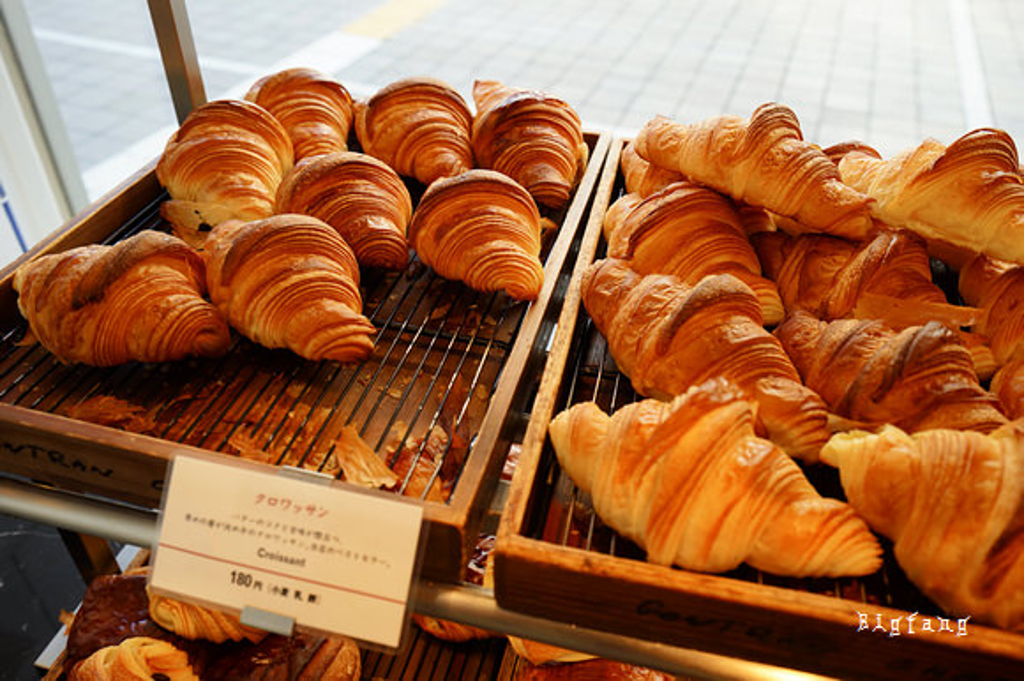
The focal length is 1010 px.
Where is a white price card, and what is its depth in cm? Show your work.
Position in the image: (288, 547)
Edge pixels: (161, 516), (412, 579)
Span in pixels = √((412 - 161)² + (579 - 516)²) = 259 px
True span ≈ 10.0 cm
Distance from the camera = focal length × true span / span in pixels = 1010 × 10.0 / 259 = 39.0 cm
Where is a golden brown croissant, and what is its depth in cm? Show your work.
Position in the image: (708, 489)
Edge pixels: (553, 422), (878, 560)
Span in pixels = √((878 - 553)² + (560 - 422)²) = 353 px
True span ≈ 13.7 cm
Distance from the camera = focal length × true span / span in pixels = 1010 × 13.7 / 353 = 39.2 cm
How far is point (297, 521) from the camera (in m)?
0.390
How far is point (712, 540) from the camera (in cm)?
38.6
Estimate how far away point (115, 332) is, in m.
0.506
